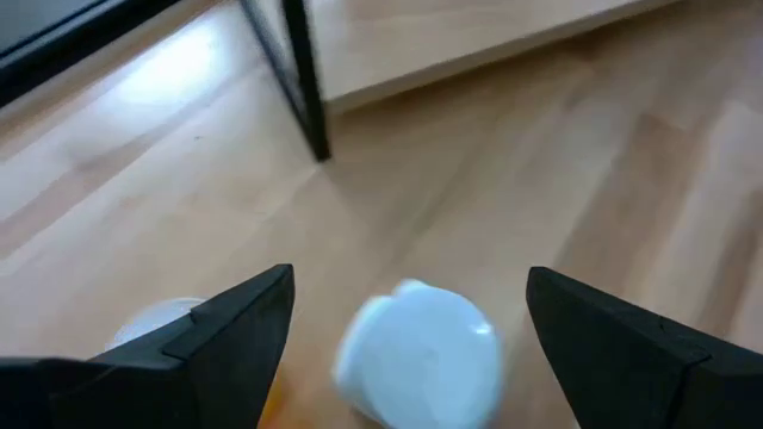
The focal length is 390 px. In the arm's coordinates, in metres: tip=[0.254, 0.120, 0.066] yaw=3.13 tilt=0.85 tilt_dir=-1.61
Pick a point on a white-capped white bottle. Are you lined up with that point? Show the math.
White-capped white bottle: pixel (417, 350)
Where the gripper would land, going straight down: (418, 290)
Offset right in the picture ≈ -0.001 m
Offset up in the picture ≈ -0.017 m
Picture right, in the arm's axes = (cos(yaw), sin(yaw)) = (cos(3.13), sin(3.13)) = (-1.000, 0.012)
Picture up, in the arm's axes = (-sin(yaw), cos(yaw)) = (-0.012, -1.000)
Move = offset right × picture right + offset up × picture up = -0.001 × (-1.000, 0.012) + (-0.017) × (-0.012, -1.000) = (0.001, 0.017) m
Goal = tip + move = (0.254, 0.120) + (0.001, 0.017) = (0.255, 0.137) m
Distance to move = √(0.001² + 0.017²) = 0.017 m
Lined up (within 0.02 m)? 0.017 < 0.02, so yes
